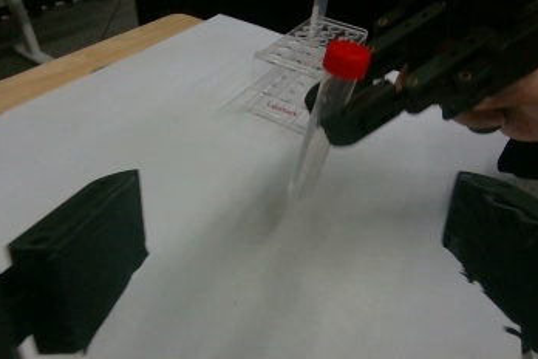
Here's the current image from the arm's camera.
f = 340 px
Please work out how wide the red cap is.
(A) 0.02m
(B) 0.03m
(A)
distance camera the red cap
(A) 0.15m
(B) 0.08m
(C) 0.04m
(A)
